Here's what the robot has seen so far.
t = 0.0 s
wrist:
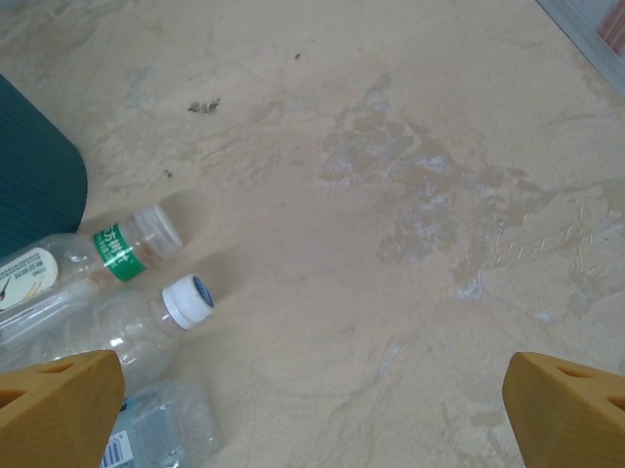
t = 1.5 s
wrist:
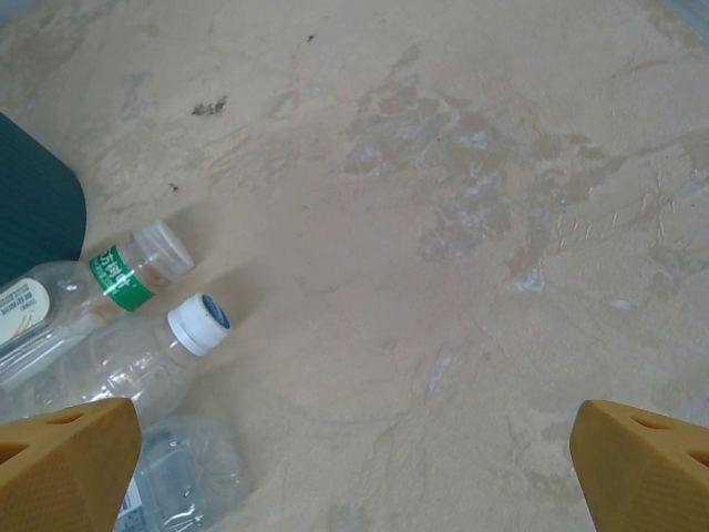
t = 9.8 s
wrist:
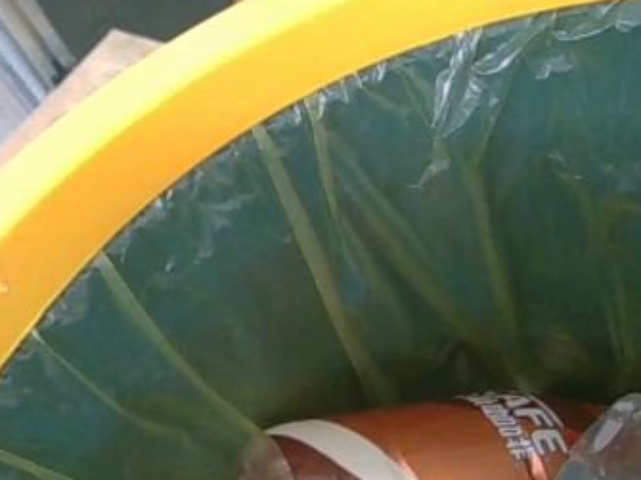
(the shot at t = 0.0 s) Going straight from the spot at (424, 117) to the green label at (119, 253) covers 25.6 centimetres.
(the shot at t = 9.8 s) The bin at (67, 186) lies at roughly 13.7 centimetres from the camera.
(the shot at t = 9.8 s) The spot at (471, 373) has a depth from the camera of 22.5 centimetres.
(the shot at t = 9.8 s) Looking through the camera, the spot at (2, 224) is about 13.2 centimetres away.
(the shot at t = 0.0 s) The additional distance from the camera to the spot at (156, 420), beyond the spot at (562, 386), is 13.8 centimetres.
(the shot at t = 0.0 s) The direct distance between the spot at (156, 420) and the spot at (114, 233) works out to 13.0 centimetres.
